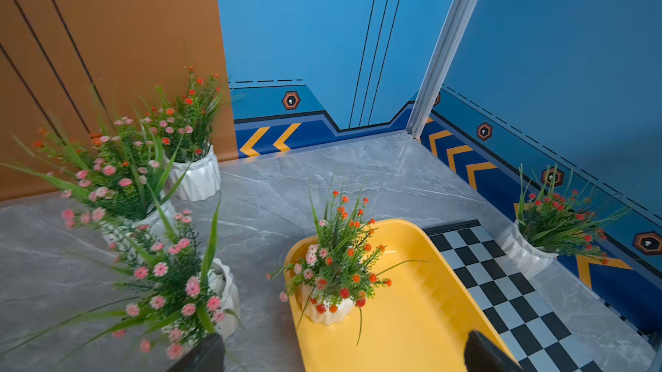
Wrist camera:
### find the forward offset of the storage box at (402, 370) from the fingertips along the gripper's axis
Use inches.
5.8 inches

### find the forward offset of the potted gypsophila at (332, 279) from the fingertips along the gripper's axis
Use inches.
5.2 inches

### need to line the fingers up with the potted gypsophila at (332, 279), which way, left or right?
left

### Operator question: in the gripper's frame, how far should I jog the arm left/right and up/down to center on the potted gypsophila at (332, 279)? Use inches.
0.5 inches left and 3.6 inches down

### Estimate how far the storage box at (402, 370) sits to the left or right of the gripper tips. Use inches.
3.1 inches right

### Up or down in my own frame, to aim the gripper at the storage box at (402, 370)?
down

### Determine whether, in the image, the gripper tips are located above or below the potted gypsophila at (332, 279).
below

